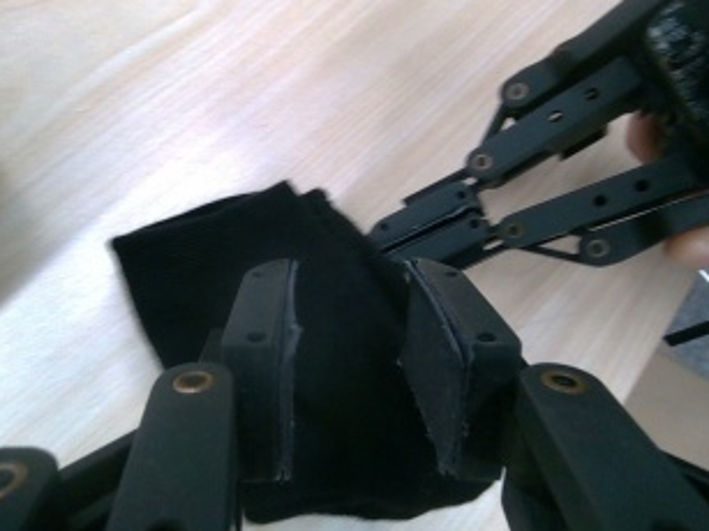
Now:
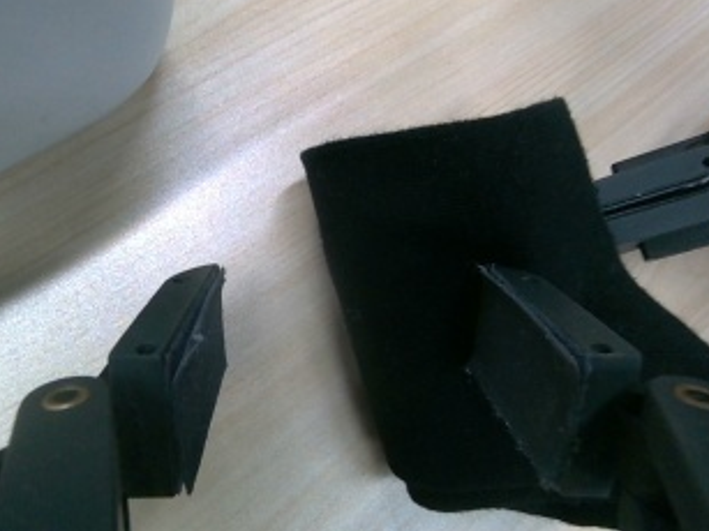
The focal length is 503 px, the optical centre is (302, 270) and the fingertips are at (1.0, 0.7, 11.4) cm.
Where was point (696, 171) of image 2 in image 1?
[453, 204]
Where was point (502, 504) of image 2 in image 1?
[314, 509]
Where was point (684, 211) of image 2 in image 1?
[451, 238]
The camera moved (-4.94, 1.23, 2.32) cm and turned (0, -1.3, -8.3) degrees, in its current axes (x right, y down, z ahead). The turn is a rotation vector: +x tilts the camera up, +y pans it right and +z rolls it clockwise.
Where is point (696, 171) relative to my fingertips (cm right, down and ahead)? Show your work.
Match in image 1: (453, 204)
Lens distortion: small
Without the rotation = (453, 204) rotated by (0, 1.3, 8.3) degrees = (474, 227)
Parallax in x = 474 − 696 = -222 px
Pixels from centre = 474 − 302 = 172 px
Depth = (focal length × move right − pixels from centre × move ahead) ÷ parallax = (503 × (-4.94) − 172 × 2.32) ÷ (-222) = (-2484.82 − 399.04) ÷ (-222) = -2883.86 ÷ (-222) = 13.0 cm
Right of the camera = (x − centre x) × depth ÷ focal length = (696 − 302) × 13.0 ÷ 503 = 10.2 cm
Down from the camera = (y − centre y) × depth ÷ focal length = (171 − 270) × 13.0 ÷ 503 = -2.6 cm
Offset = (right, down, depth) − fingertips = (10.2, -2.6, 13.0) − (1.0, 0.7, 11.4) = (9.2, -3.3, 1.6) cm
Between the fingers? no
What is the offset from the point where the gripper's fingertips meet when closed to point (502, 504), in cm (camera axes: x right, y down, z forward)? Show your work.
Match in image 1: (314, 509)
Lens distortion: small
Without the rotation = (314, 509) rotated by (0, 1.3, 8.3) degrees = (291, 509)
Parallax in x = 291 − 502 = -211 px
Pixels from centre = 291 − 302 = -11 px
Depth = (focal length × move right − pixels from centre × move ahead) ÷ parallax = (503 × (-4.94) − (-11) × 2.32) ÷ (-211) = (-2484.82 − (-25.52)) ÷ (-211) = -2459.3 ÷ (-211) = 11.7 cm
Right of the camera = (x − centre x) × depth ÷ focal length = (502 − 302) × 11.7 ÷ 503 = 4.7 cm
Down from the camera = (y − centre y) × depth ÷ focal length = (504 − 270) × 11.7 ÷ 503 = 5.4 cm
Offset = (right, down, depth) − fingertips = (4.7, 5.4, 11.7) − (1.0, 0.7, 11.4) = (3.7, 4.7, 0.3) cm
Between the fingers? no
